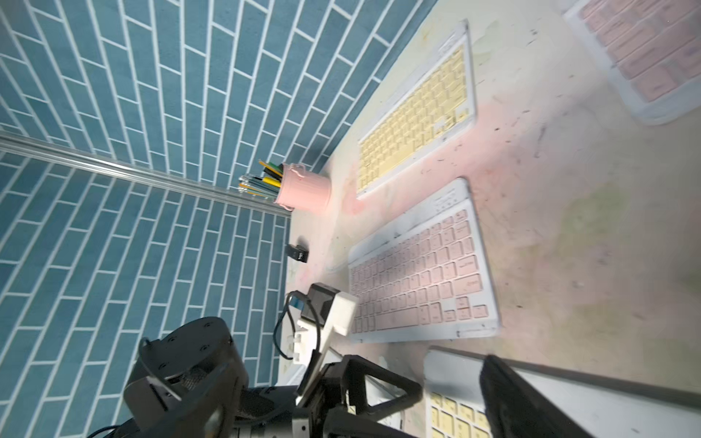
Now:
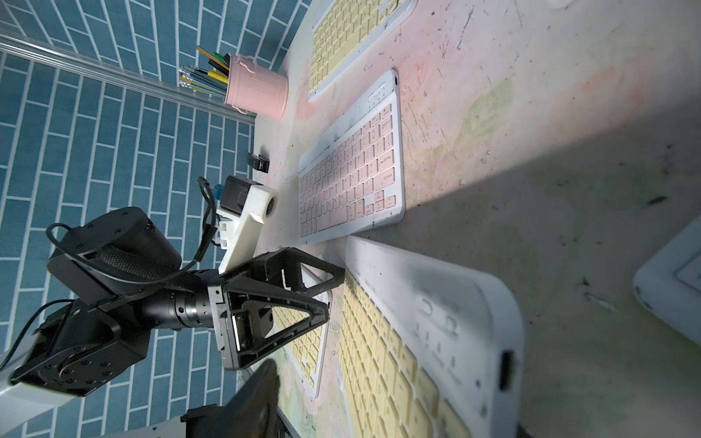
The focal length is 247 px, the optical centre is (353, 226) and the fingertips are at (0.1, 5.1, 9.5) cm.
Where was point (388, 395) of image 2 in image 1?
out of view
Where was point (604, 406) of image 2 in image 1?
out of view
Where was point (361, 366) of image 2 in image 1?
out of view
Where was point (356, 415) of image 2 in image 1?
out of view
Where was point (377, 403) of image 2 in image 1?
out of view
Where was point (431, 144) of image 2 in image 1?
[522, 242]
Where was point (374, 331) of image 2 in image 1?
out of view
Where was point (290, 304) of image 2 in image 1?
out of view
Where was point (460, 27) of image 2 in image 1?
[534, 140]
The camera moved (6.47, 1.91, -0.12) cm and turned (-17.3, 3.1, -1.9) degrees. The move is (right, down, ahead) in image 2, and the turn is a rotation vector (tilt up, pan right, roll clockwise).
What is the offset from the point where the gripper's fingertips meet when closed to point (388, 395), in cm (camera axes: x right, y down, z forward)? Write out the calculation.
Match in image 1: out of view, so can't triangulate
Estimated depth ≈ 10.9 cm
Right of the camera ≈ 1.5 cm
Down from the camera ≈ 7.0 cm
Offset = (right, down, depth) − fingertips = (1.5, 7.0, 10.9) − (0.1, 5.1, 9.5) = (1.4, 1.9, 1.4) cm
Between the fingers? no
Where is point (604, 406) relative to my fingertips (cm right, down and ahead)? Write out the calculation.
Match in image 1: out of view, so can't triangulate
Estimated depth ≈ 11.4 cm
Right of the camera ≈ 11.7 cm
Down from the camera ≈ 7.8 cm
Offset = (right, down, depth) − fingertips = (11.7, 7.8, 11.4) − (0.1, 5.1, 9.5) = (11.6, 2.7, 1.9) cm
Between the fingers? no
